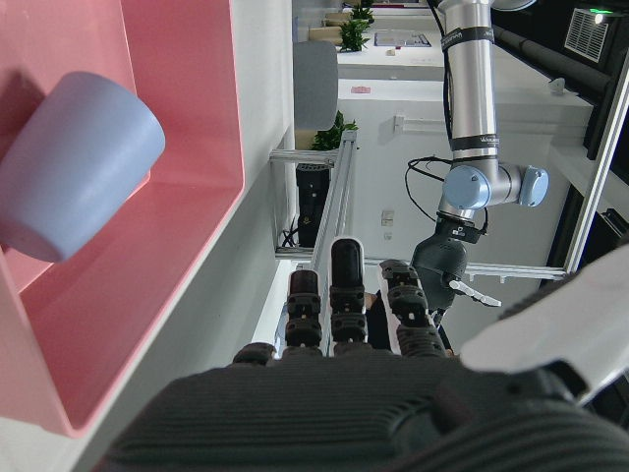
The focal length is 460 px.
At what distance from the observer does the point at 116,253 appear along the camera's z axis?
13.16 inches

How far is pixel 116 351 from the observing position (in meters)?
0.248

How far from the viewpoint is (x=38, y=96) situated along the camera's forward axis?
0.931 ft

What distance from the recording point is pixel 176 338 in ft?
1.572

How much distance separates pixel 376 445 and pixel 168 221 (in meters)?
0.336

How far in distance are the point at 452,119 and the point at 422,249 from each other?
208 mm

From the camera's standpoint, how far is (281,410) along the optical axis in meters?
0.082

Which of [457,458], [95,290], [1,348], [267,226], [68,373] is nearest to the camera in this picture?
[457,458]

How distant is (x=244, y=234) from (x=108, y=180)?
17.61 inches

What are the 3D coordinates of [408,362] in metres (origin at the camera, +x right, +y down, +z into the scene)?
(0.019, 0.026, 0.096)

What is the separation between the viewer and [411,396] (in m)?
0.084

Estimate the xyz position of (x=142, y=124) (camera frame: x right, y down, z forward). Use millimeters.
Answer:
(-105, -70, 278)

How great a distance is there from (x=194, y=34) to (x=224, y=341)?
414 millimetres

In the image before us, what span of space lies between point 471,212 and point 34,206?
624mm

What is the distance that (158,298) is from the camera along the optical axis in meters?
0.291

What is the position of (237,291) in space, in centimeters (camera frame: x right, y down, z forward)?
(-11.9, 7.9, 69.4)

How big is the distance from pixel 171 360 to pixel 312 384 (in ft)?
1.388

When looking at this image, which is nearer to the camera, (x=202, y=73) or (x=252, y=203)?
(x=202, y=73)

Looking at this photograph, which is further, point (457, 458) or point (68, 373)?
point (68, 373)

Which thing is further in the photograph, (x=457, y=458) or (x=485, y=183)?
(x=485, y=183)

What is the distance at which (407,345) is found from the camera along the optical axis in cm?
17.9

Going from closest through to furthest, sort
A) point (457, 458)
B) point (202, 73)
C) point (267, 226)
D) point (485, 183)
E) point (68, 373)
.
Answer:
point (457, 458) < point (68, 373) < point (202, 73) < point (485, 183) < point (267, 226)

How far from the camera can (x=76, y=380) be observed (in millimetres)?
229
